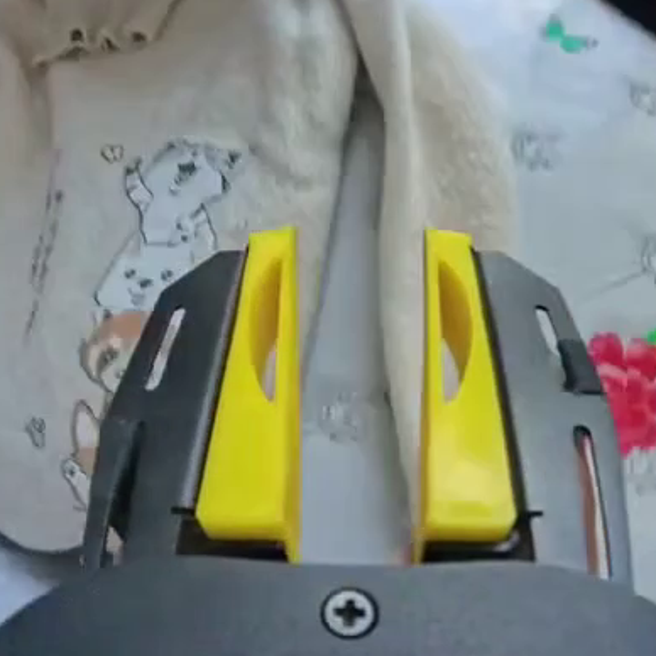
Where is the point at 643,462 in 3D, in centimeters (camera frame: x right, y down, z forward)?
(25.6, 11.9, 33.8)

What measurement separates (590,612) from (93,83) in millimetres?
594

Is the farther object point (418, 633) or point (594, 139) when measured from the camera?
point (594, 139)

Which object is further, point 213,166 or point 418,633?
point 213,166

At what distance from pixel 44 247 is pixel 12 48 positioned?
37.3 centimetres

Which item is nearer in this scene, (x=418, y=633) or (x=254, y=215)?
(x=418, y=633)

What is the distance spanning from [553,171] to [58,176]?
513 mm

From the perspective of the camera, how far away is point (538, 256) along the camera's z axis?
0.387 meters

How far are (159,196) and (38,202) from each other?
0.159 metres

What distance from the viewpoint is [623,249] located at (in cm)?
37.5

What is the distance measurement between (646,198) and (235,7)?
1.627 ft

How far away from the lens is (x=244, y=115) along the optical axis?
1.377ft

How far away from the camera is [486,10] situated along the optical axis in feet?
1.478

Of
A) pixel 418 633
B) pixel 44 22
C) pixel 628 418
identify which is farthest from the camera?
pixel 44 22

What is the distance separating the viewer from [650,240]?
37.1 cm

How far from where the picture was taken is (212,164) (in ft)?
1.381

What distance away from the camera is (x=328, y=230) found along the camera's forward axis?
420 mm

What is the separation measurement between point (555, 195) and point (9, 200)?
583 millimetres

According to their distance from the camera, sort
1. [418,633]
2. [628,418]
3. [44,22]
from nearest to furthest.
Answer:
[418,633], [628,418], [44,22]

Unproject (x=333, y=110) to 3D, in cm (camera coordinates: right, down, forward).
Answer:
(0.5, -20.7, 42.4)

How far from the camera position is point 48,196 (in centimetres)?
45.2

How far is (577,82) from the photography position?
413mm

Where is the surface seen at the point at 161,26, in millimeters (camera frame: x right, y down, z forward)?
(-209, -362, 485)
